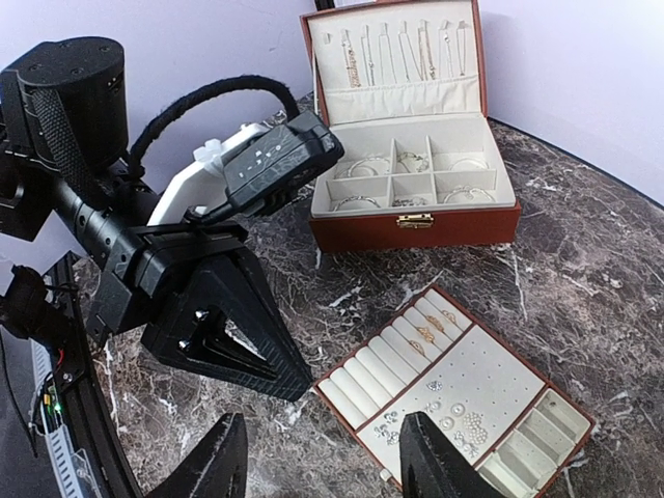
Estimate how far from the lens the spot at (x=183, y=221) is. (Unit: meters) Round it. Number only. 0.17
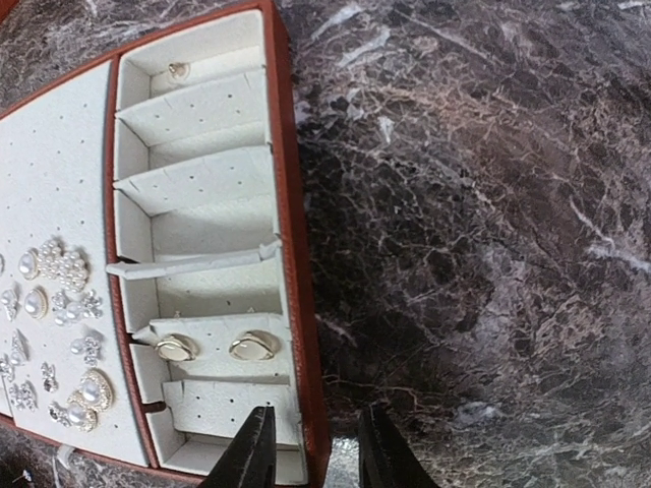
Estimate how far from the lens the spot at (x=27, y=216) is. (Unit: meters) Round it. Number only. 0.10
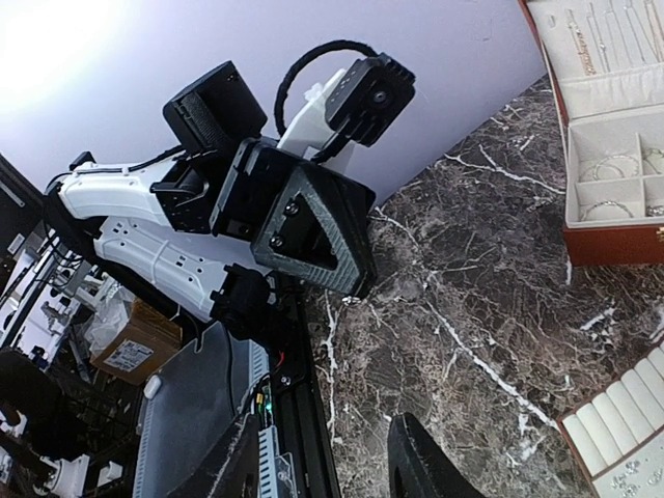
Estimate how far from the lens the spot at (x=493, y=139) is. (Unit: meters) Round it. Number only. 0.54
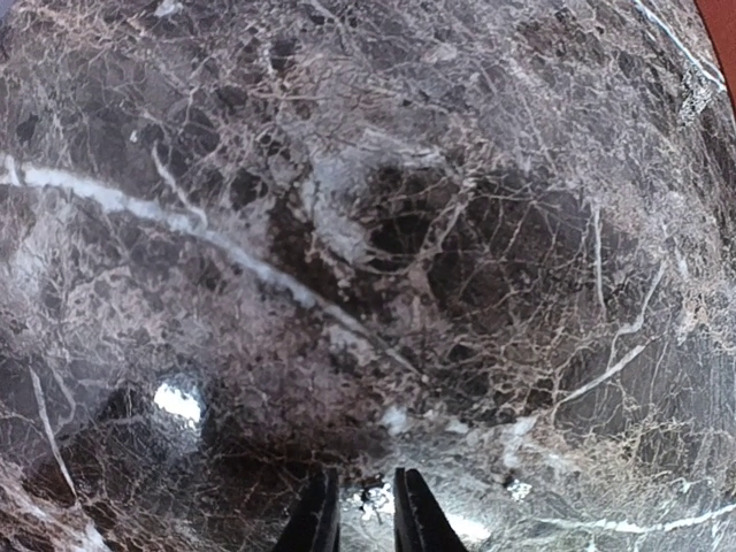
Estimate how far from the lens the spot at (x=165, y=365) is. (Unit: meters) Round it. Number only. 0.09
